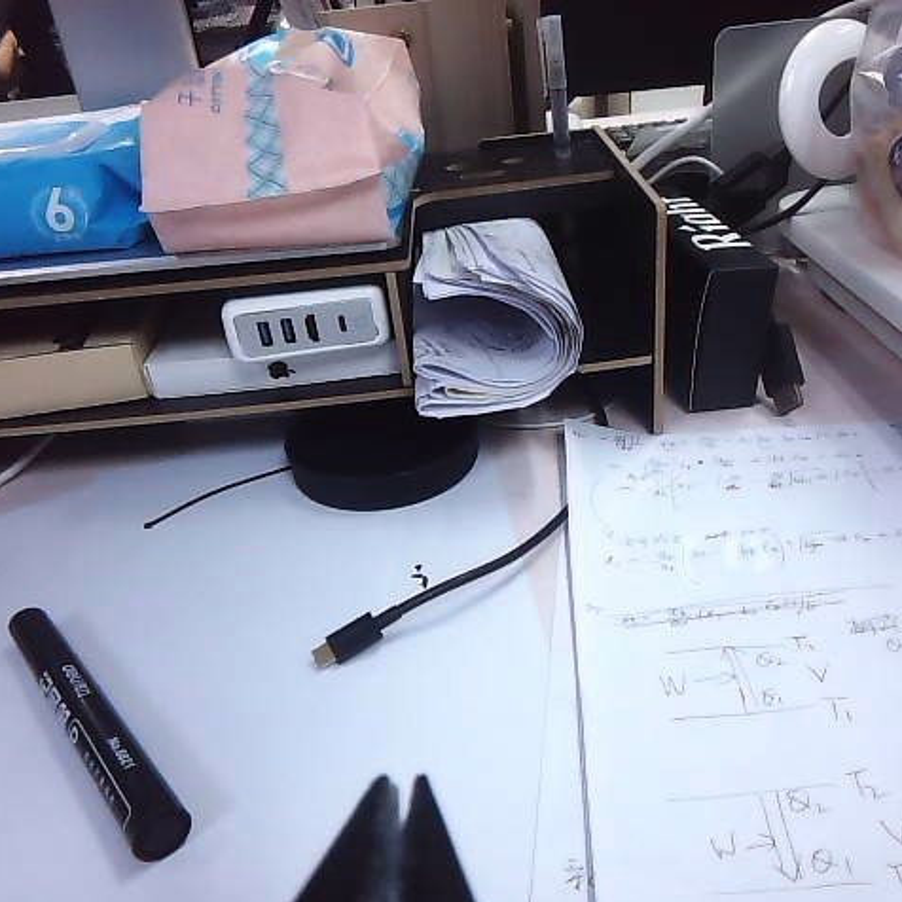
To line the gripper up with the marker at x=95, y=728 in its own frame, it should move 0.123 m left and 0.145 m down.
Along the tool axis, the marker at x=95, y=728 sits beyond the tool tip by 0.131 m.
